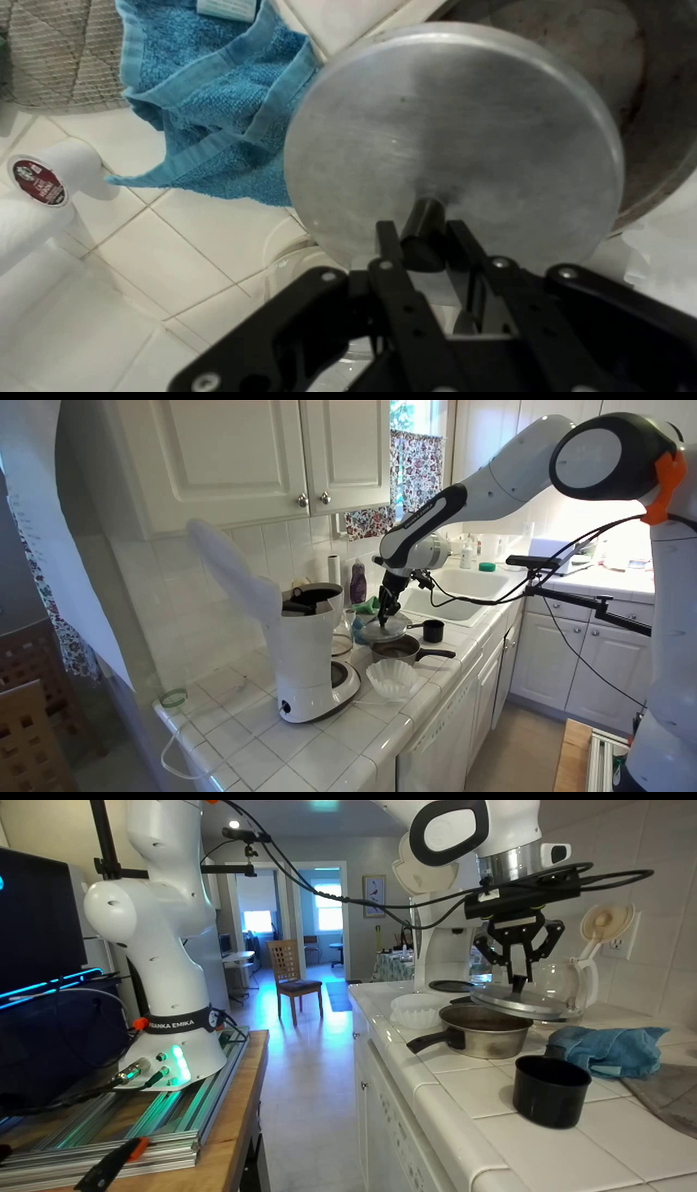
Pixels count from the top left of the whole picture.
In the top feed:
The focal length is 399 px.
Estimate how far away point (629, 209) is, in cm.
22.2
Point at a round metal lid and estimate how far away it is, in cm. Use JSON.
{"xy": [452, 131], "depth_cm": 15.8}
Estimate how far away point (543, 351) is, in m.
0.081
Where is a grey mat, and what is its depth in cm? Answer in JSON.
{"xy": [65, 54], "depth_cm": 28.0}
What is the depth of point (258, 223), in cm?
35.1
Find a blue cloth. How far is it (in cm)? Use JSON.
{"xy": [217, 110], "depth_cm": 23.2}
